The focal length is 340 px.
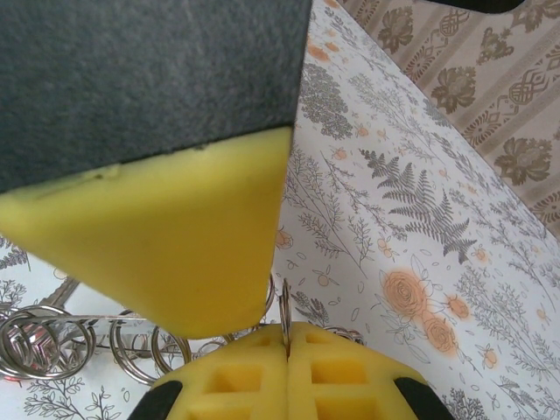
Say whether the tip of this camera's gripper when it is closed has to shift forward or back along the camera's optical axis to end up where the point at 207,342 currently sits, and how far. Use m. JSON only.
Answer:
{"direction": "forward", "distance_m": 0.120}

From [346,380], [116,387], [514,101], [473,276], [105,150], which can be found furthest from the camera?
[514,101]

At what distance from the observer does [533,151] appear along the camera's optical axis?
1.480ft

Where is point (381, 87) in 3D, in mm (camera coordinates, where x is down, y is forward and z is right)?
(-169, 471, 136)

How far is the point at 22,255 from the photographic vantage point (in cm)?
20.3

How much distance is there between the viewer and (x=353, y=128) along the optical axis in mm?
396

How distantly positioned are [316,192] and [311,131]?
8.2cm

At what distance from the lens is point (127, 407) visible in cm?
18.2

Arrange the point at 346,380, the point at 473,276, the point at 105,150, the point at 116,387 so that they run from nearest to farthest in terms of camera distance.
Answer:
the point at 105,150 < the point at 346,380 < the point at 116,387 < the point at 473,276

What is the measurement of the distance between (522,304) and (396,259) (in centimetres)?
14.8

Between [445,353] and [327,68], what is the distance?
0.357m

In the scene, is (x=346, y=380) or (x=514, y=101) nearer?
(x=346, y=380)

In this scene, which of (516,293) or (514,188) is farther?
(514,188)

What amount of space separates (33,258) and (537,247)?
0.494m

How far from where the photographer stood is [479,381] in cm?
27.0

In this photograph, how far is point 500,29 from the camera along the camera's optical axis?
443 mm

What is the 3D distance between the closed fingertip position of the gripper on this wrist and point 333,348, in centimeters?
2.2

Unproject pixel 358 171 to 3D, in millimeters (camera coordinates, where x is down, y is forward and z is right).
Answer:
(-39, 357, 79)

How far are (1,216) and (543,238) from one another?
51.9 centimetres

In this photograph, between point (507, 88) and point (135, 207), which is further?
point (507, 88)

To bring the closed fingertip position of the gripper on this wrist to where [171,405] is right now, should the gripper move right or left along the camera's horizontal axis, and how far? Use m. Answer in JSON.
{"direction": "left", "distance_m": 0.020}

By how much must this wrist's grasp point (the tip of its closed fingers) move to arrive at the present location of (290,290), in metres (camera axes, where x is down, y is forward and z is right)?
(0.025, 0.161, 0.005)

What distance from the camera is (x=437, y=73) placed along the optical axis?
0.521m

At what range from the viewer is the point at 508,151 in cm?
47.3

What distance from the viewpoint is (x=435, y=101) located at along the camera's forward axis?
53.6cm

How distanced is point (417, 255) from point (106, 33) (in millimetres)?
329

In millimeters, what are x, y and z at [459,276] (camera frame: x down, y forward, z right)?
(65, 326, 170)
